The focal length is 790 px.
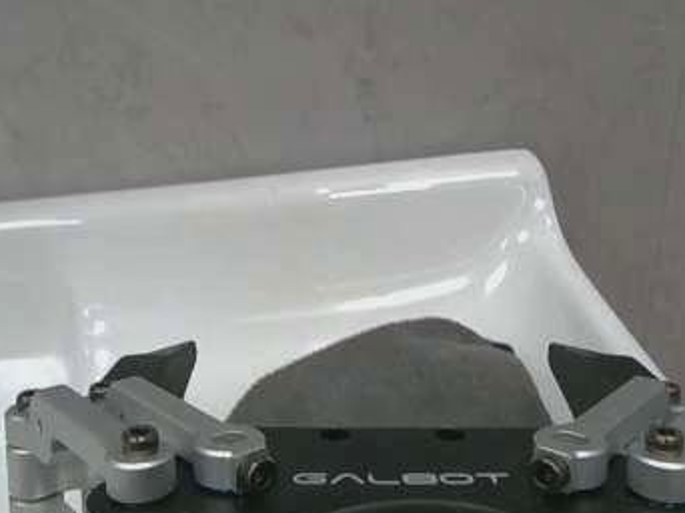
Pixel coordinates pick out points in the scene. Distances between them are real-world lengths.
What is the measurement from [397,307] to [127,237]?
0.122 meters

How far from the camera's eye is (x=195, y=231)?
346 millimetres

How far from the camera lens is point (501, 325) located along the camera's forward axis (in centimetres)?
33.4

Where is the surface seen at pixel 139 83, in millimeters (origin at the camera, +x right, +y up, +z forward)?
(-89, 75, 333)

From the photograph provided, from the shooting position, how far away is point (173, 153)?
35.1 cm

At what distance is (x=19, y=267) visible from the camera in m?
0.340

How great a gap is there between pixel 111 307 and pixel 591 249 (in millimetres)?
247

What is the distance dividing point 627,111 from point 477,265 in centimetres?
11.5

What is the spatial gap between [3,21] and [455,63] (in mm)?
196

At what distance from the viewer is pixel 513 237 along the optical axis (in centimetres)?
34.9

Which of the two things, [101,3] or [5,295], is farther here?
[5,295]

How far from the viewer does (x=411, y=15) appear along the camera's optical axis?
33.6cm

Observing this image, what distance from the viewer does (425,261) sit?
0.348 metres

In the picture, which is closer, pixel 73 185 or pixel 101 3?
pixel 101 3

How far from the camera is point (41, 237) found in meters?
0.338

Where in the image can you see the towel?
(385,373)

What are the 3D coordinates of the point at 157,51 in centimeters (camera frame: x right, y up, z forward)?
(-7.9, 8.8, 32.7)
